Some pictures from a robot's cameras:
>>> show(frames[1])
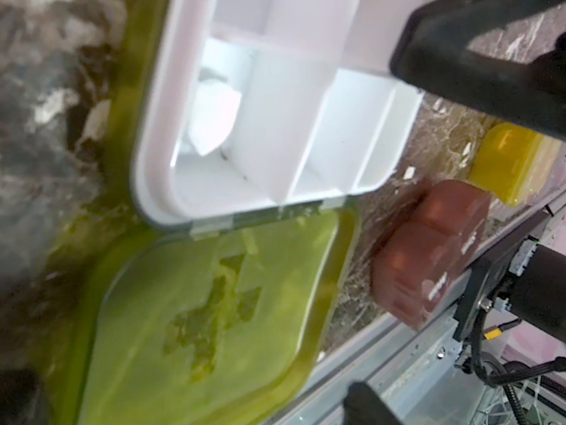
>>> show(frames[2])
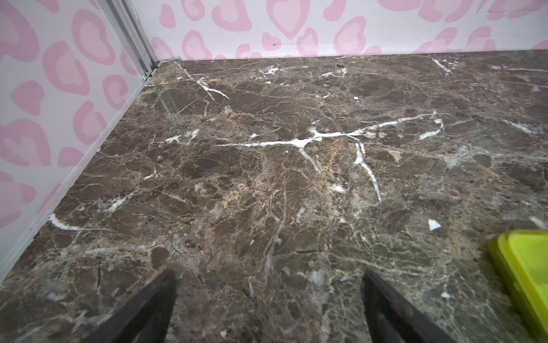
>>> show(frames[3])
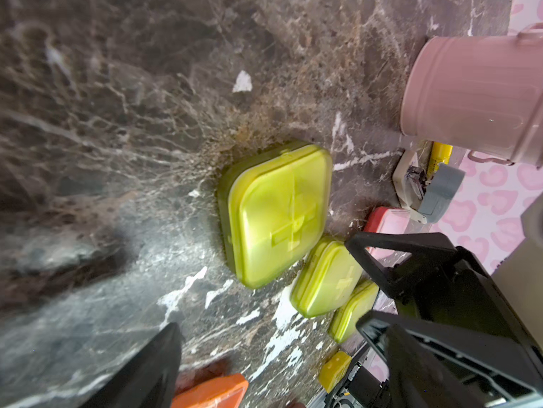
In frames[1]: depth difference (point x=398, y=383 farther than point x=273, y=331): 17 cm
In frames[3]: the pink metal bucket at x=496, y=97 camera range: 18 cm
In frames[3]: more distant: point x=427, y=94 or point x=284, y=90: point x=427, y=94
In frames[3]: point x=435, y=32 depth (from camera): 22 cm
